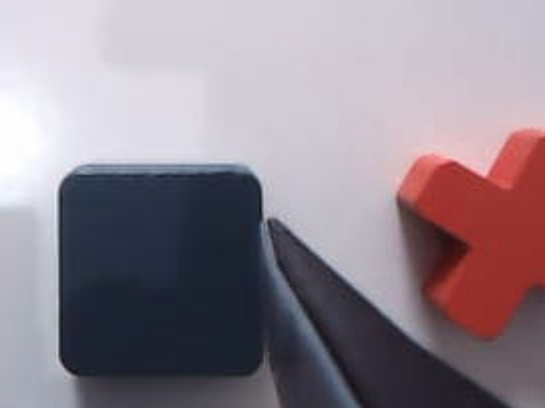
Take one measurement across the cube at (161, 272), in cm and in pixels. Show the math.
Physical size ≈ 3.4 cm
Edges: (161, 165), (161, 376)
Size in the image = 376 − 165 = 211 px
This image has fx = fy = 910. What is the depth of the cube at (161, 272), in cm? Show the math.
Distance = focal length × physical size ÷ size in the image = 910 × 3.4 ÷ 211 = 14.7 cm
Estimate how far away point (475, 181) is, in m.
0.149
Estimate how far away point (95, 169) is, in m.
0.154
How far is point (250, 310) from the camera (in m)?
0.148
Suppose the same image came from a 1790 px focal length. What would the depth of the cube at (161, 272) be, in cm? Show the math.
Distance = focal length × physical size ÷ size in the image = 1790 × 3.4 ÷ 211 = 28.8 cm
